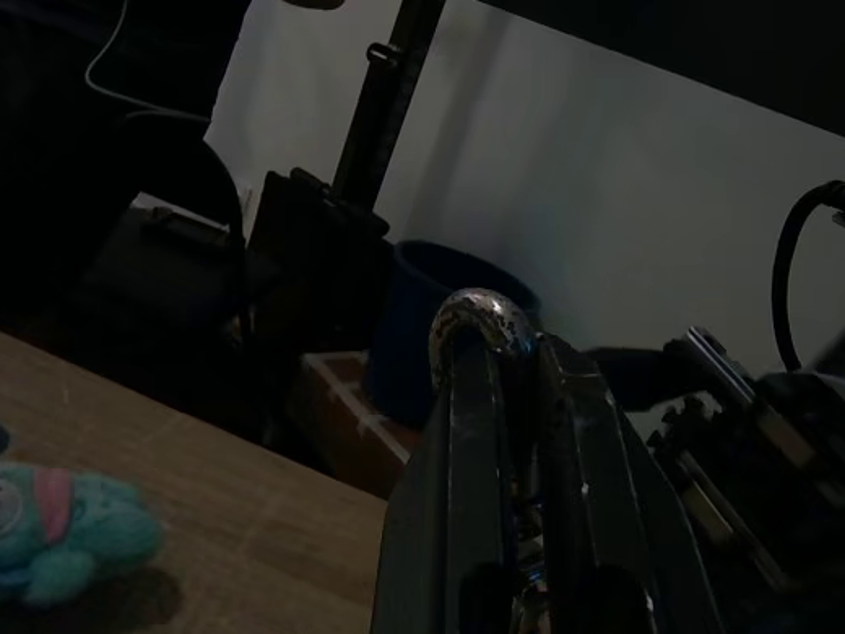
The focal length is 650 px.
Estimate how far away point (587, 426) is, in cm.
7.9
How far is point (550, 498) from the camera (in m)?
0.08
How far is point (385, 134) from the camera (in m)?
1.24
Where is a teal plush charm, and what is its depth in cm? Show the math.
Pixel: (34, 534)
Edges: (54, 468), (54, 603)
Size in pixels = 603 - 468 = 135 px
Actual size ≈ 5.4 cm
Depth = focal length × actual size / size in pixels = 650 × 5.4 / 135 = 26.0 cm
